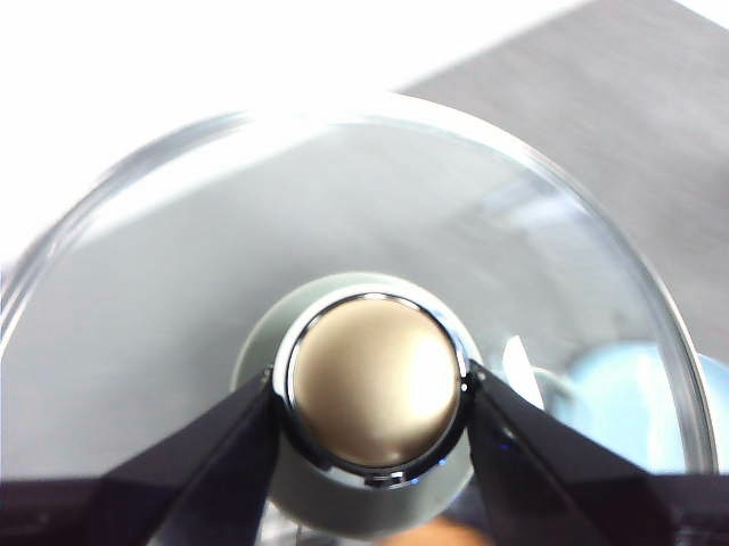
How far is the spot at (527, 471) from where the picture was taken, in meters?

Roughly 0.087 meters from the viewpoint.

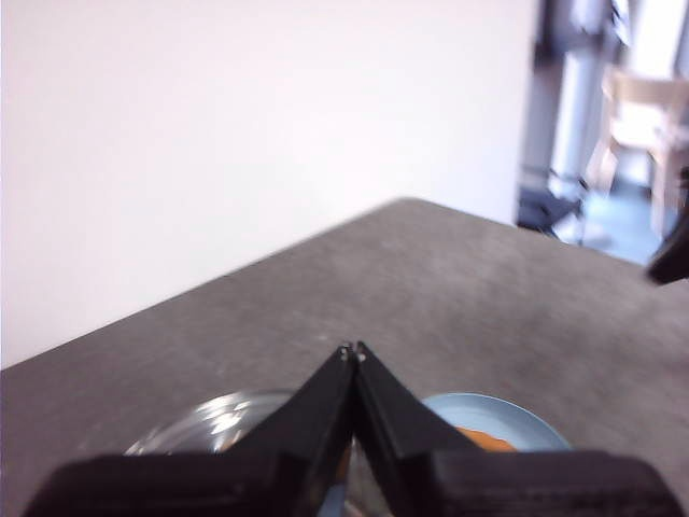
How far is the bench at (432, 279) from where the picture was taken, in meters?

Roughly 0.876 meters from the viewpoint.

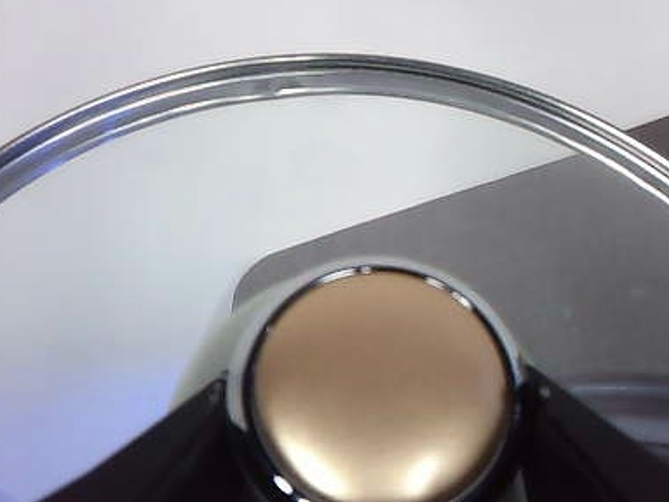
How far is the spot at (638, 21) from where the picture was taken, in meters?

Roughly 0.718 meters from the viewpoint.

